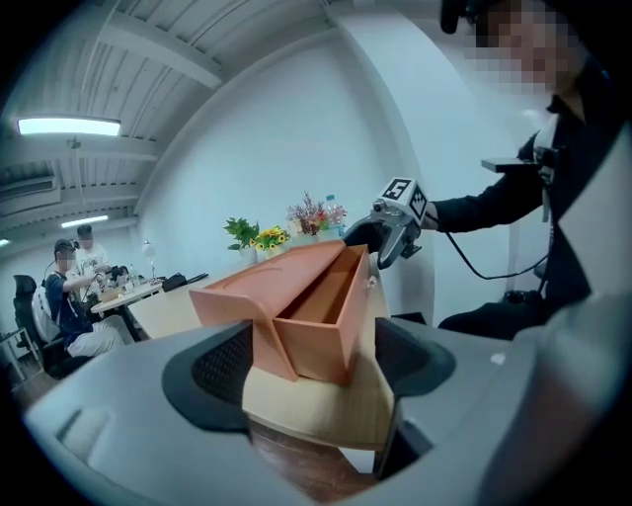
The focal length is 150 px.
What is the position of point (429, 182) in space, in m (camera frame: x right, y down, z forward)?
(0.556, -0.333, 0.586)

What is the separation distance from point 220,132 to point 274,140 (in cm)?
78.1

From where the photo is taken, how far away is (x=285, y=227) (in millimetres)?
1219

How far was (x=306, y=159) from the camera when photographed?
102.8 cm

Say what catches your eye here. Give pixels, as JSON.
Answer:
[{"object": "box", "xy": [305, 306]}]

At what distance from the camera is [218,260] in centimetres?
160.5

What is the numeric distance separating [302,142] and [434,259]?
3.923ft

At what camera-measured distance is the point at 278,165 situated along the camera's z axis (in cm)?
110.7

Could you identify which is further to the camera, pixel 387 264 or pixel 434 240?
pixel 434 240

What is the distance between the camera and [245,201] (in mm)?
1289

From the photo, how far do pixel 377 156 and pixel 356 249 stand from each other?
3.009 feet

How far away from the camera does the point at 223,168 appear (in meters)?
1.288

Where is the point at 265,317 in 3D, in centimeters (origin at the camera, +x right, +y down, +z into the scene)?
(-3.5, 4.7, 9.6)

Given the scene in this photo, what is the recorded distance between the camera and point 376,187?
91.9 cm

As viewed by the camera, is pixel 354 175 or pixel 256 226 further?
pixel 354 175

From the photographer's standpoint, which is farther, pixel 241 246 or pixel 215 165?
pixel 215 165

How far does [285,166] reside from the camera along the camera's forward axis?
1.090m

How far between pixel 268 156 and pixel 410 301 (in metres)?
1.618
